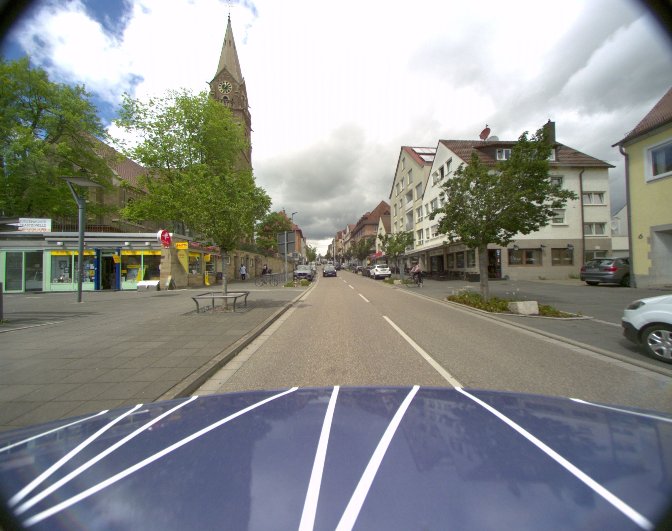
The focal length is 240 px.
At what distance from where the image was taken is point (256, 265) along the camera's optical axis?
2991 centimetres

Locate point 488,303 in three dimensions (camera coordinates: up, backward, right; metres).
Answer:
(-1.27, -8.46, 5.43)

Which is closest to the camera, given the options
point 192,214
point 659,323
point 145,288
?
point 659,323

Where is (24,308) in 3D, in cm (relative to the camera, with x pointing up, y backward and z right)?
(-164, -956, -1268)

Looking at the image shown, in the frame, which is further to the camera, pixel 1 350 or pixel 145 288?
pixel 145 288

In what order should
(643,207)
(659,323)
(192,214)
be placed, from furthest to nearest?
(643,207), (192,214), (659,323)

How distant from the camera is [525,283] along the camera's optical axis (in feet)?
53.3

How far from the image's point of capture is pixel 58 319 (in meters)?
7.09

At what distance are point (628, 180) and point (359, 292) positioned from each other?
1446 cm

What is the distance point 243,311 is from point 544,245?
851 inches

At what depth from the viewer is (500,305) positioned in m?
8.74

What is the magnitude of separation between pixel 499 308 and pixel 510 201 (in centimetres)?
353

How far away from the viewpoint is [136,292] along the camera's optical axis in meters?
14.8

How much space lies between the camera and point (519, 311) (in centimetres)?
687

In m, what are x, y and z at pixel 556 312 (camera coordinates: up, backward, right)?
(-1.40, -7.45, 6.91)

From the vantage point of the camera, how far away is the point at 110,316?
7.46m

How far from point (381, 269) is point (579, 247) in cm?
1561

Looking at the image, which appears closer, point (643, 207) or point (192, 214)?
point (192, 214)

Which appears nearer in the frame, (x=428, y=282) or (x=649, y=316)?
(x=649, y=316)

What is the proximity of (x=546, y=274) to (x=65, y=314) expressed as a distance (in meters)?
27.1

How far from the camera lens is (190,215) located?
7.20 metres

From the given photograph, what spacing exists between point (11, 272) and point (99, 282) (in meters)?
4.91

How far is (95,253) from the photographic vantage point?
14.6 metres
